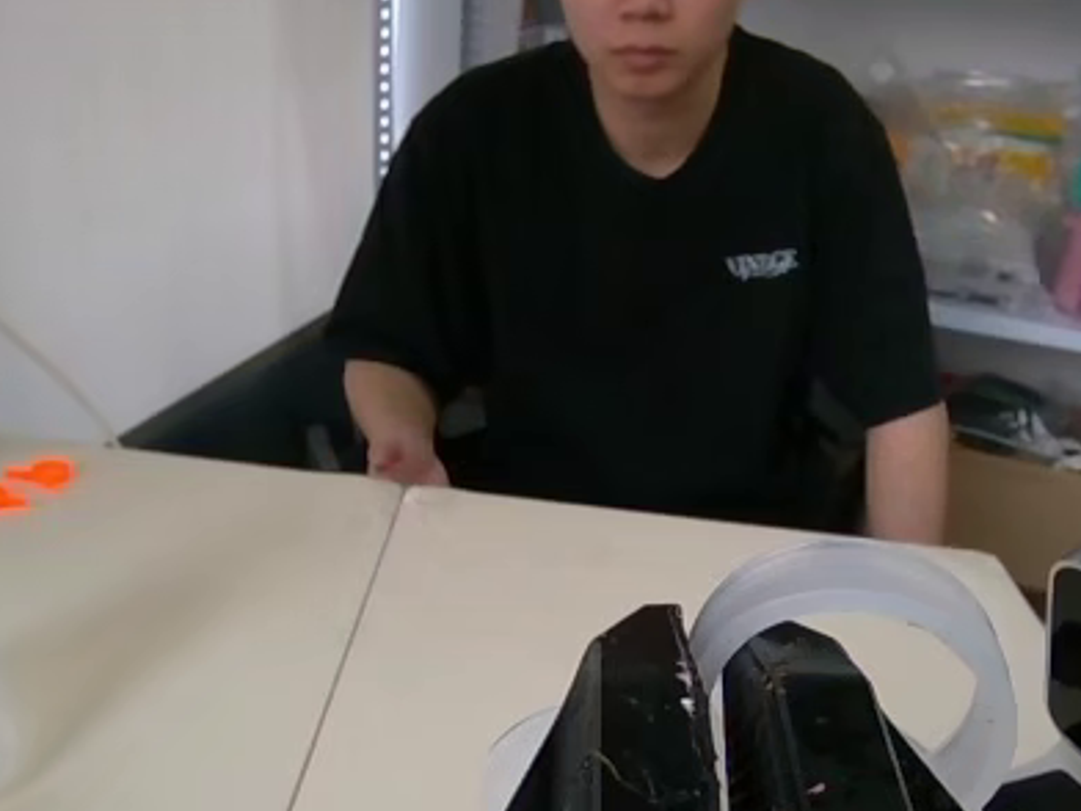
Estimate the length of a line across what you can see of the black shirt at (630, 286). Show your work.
Physical size ≈ 53.3 cm
Edge pixels: (335, 308), (918, 266)
Size in pixels = sqrt((918 - 335)^2 + (308 - 266)^2) = 585 px
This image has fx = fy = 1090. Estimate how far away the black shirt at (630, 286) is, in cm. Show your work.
Depth = focal length * physical size / size in pixels = 1090 * 53.3 / 585 = 99.3 cm
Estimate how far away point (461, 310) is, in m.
1.015
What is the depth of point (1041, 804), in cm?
18.1
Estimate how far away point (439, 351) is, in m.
1.025
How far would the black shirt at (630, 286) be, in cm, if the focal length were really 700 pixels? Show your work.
Depth = focal length * physical size / size in pixels = 700 * 53.3 / 585 = 63.8 cm
